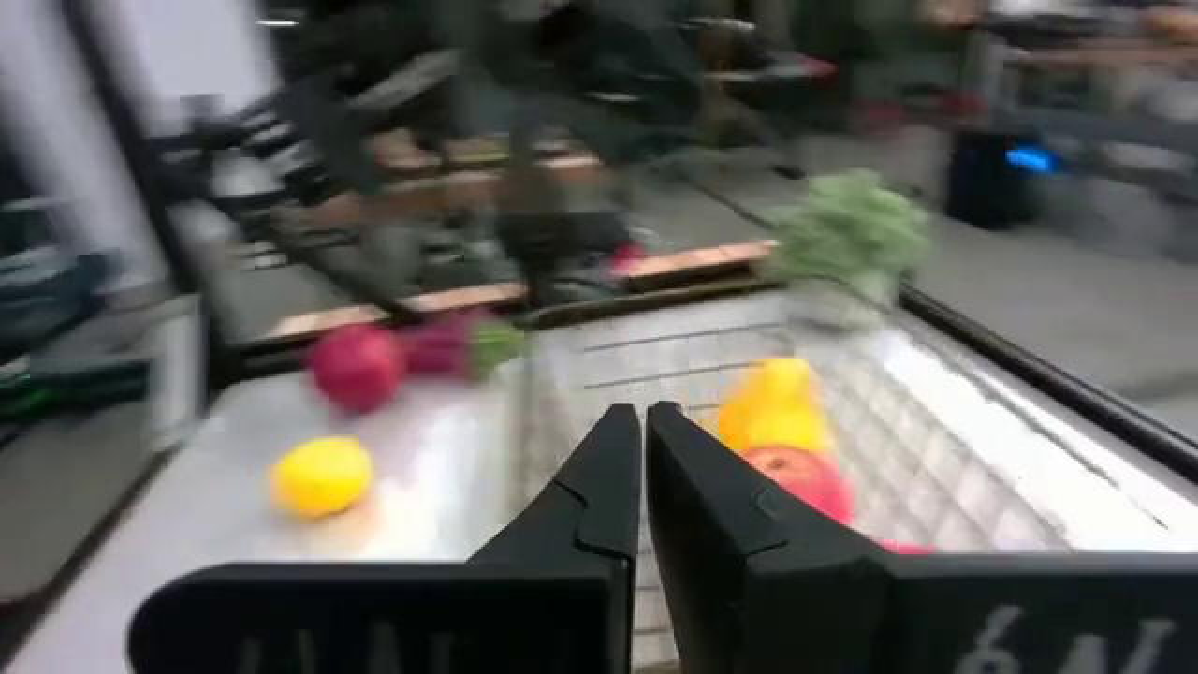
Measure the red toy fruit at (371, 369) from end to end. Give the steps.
Real span ≈ 8.3 cm
Edge pixels: (311, 369), (405, 369)
Span in pixels = 405 - 311 = 94 px
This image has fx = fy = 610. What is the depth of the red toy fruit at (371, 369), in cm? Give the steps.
Distance = focal length × real span / span in pixels = 610 × 8.3 / 94 = 53.9 cm
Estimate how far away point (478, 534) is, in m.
0.405
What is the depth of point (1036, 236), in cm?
287.0
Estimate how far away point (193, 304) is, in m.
0.608
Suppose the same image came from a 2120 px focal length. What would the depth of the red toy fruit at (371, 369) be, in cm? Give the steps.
Distance = focal length × real span / span in pixels = 2120 × 8.3 / 94 = 187.2 cm
